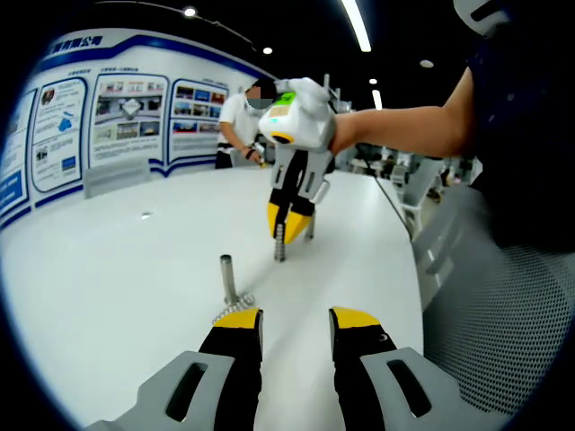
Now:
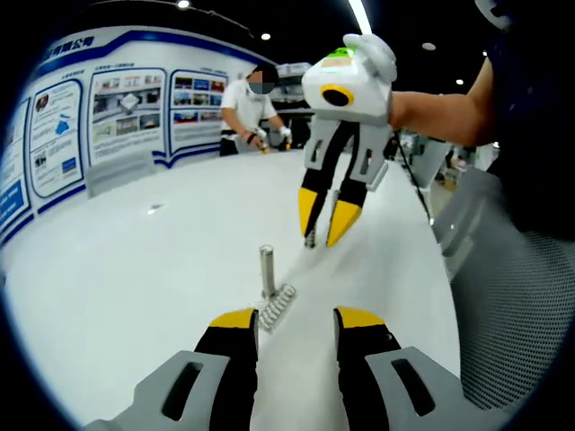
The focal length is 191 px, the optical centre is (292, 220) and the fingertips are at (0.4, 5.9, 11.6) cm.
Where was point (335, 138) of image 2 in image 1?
[292, 163]
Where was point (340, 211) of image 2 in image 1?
[291, 220]
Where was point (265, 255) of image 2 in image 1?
[225, 263]
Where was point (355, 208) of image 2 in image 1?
[300, 218]
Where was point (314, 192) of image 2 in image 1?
[278, 206]
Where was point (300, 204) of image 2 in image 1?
[268, 216]
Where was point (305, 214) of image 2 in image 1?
[271, 224]
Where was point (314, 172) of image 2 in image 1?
[278, 191]
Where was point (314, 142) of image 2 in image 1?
[277, 166]
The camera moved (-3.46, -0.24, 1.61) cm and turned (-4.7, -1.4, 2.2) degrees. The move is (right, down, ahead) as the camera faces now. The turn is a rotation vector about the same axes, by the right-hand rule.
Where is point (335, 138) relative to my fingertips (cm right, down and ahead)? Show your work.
In image 1: (292, 163)
Lens distortion: too large to triangulate
Depth by eye ≈ 17.7 cm
Right of the camera ≈ 4.3 cm
Down from the camera ≈ -8.3 cm
From the fingertips = (right, down, depth) - fingertips = (4.3, -8.3, 17.7) - (0.4, 5.9, 11.6) = (3.9, -14.2, 6.1) cm
Would the fingertips close on that exact spot? no
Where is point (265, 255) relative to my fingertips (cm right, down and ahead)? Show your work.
In image 1: (225, 263)
Lens distortion: too large to triangulate
Depth by eye ≈ 15.1 cm
Right of the camera = (x - centre x) · depth / focal length = (265 - 292) · 15.1 / 191 = -2.1 cm
Down from the camera = (y - centre y) · depth / focal length = (255 - 220) · 15.1 / 191 = 2.8 cm
From the fingertips = (right, down, depth) - fingertips = (-2.1, 2.8, 15.1) - (0.4, 5.9, 11.6) = (-2.5, -3.1, 3.5) cm
Would the fingertips close on that exact spot? no
